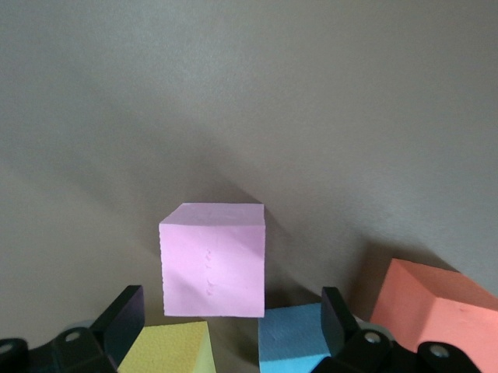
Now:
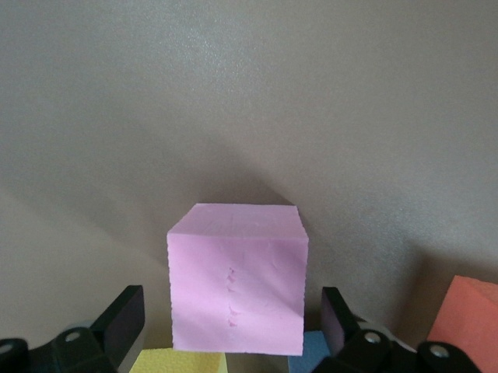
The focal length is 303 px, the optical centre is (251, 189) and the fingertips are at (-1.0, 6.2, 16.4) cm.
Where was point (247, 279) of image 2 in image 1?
[220, 258]
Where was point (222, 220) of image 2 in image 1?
[202, 214]
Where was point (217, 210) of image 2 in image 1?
[199, 207]
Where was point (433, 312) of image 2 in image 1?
[376, 290]
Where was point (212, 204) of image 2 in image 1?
[195, 203]
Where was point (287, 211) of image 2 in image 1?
[255, 208]
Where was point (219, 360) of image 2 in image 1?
[203, 331]
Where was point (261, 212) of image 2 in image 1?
[234, 209]
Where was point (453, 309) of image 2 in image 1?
[392, 287]
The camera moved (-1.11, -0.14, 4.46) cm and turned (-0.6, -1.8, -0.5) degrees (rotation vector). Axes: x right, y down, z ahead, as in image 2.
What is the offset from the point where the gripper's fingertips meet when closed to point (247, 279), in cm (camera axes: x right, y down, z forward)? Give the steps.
Same point in image 1: (220, 258)
Lens distortion: small
Without the rotation = (220, 258) rotated by (0.6, 1.8, 0.5) degrees = (229, 254)
Shift in y = 254 − 279 = -25 px
Pixels from centre = 254 − 189 = 65 px
Depth = (focal length × move down − pixels from centre × move ahead) ÷ shift = (303 × (-0.14) − 65 × 4.46) ÷ (-25) = (-42.42 − 289.9) ÷ (-25) = -332.32 ÷ (-25) = 13.3 cm
Right of the camera = (x − centre x) × depth ÷ focal length = (247 − 251) × 13.3 ÷ 303 = -0.2 cm
Down from the camera = (y − centre y) × depth ÷ focal length = (279 − 189) × 13.3 ÷ 303 = 4.0 cm
From the fingertips = (right, down, depth) − fingertips = (-0.2, 4.0, 13.3) − (-1.0, 6.2, 16.4) = (0.8, -2.2, -3.1) cm
Between the fingers? no
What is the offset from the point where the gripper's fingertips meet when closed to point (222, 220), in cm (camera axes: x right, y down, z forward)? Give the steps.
Same point in image 1: (202, 214)
Lens distortion: small
Without the rotation = (202, 214) rotated by (0.6, 1.8, 0.5) degrees = (212, 210)
Shift in x = 212 − 222 = -10 px
Pixels from centre = 212 − 251 = -39 px
Depth = (focal length × move right − pixels from centre × move ahead) ÷ shift = (303 × (-1.11) − (-39) × 4.46) ÷ (-10) = (-336.33 − (-173.94)) ÷ (-10) = -162.39 ÷ (-10) = 16.2 cm
Right of the camera = (x − centre x) × depth ÷ focal length = (222 − 251) × 16.2 ÷ 303 = -1.6 cm
Down from the camera = (y − centre y) × depth ÷ focal length = (220 − 189) × 16.2 ÷ 303 = 1.7 cm
From the fingertips = (right, down, depth) − fingertips = (-1.6, 1.7, 16.2) − (-1.0, 6.2, 16.4) = (-0.6, -4.5, -0.2) cm
Between the fingers? no
